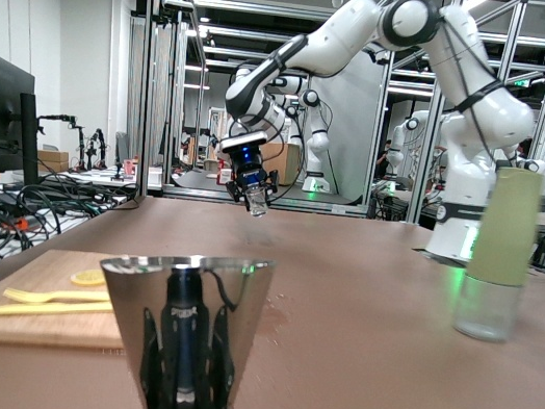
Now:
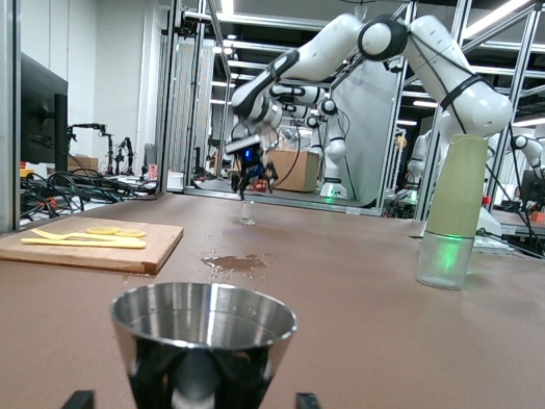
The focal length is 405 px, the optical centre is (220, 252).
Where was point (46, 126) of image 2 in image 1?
[11, 129]
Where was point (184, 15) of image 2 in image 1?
[163, 1]
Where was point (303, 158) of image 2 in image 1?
[285, 150]
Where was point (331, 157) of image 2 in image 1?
[313, 150]
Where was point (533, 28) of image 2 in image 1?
[519, 21]
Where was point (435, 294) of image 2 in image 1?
[484, 352]
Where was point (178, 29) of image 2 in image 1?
[157, 17]
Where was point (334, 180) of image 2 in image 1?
[316, 174]
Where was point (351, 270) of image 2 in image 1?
[379, 315]
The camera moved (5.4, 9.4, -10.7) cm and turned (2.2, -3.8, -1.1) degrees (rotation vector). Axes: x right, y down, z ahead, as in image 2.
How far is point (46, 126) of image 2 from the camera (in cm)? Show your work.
Same point in image 1: (11, 129)
Lens distortion: small
With the camera's turn undone = (11, 129) rotated by (-2.2, 3.8, 1.1) degrees = (48, 146)
Disparity in y = 146 − 126 = 20 px
Pixels from centre = 146 − 252 = -106 px
Depth = (focal length × move down − pixels from centre × move ahead) / disparity = (405 × 9.4 − (-106) × (-10.7)) / 20 = (3807 − 1134.2) / 20 = 2672.8 / 20 = 133.6 cm
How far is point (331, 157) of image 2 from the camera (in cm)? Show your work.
Same point in image 1: (313, 150)
Lens distortion: small
With the camera's turn undone = (313, 150) rotated by (-2.2, 3.8, 1.1) degrees = (343, 167)
Disparity in x = 343 − 331 = 12 px
Pixels from centre = 343 − 220 = 123 px
Depth = (focal length × move right − pixels from centre × move ahead) / disparity = (405 × 5.4 − 123 × (-10.7)) / 12 = (2187 − (-1316.1)) / 12 = 3503.1 / 12 = 291.9 cm
